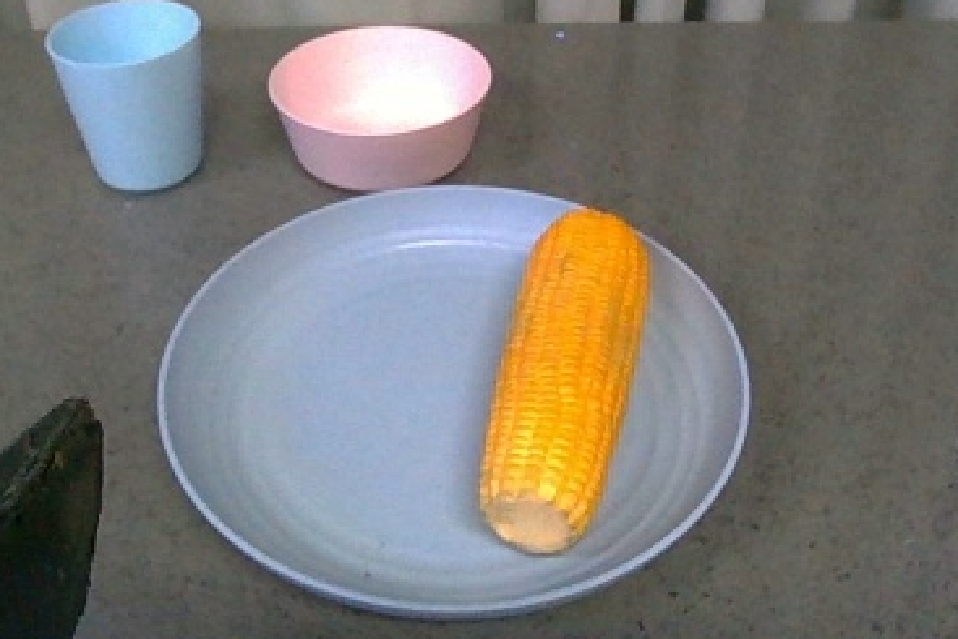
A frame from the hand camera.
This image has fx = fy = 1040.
Question: What lateral offset separates the plate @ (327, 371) from the gripper's fingertips? Reply in plain English.
Answer: Relative to the jaws, the side-to-side position of the plate is 0.056 metres to the left.

Question: What distance lies between the ribbed yellow-orange corn and the tips of the gripper? Reply in plain English.
Answer: The ribbed yellow-orange corn is located 0.289 metres from the end effector's fingertips.

Question: Along the line the hand is pointing, how far ahead of the fingertips does the plate lie? Reply in plain English.
Answer: The forward distance from the fingertips along the gripper's axis to the plate is 0.258 metres.

